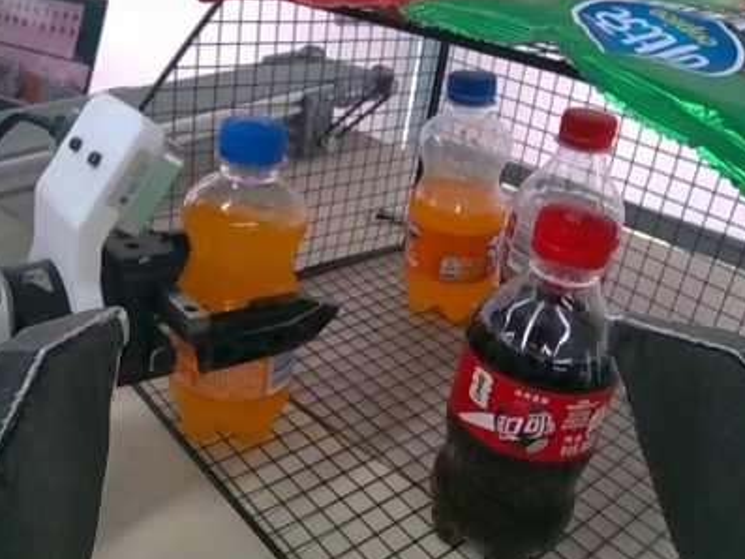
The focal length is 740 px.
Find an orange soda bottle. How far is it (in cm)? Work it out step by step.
Pixel: (458, 203)
Edge pixels: (445, 316), (473, 72)
Size in pixels = sqrt((473 - 445)^2 + (316 - 72)^2) = 246 px
True size ≈ 15.1 cm
Distance = focal length * true size / size in pixels = 740 * 15.1 / 246 = 45.4 cm
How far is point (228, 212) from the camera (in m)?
0.314
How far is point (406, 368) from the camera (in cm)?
43.1
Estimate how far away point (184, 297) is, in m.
0.294
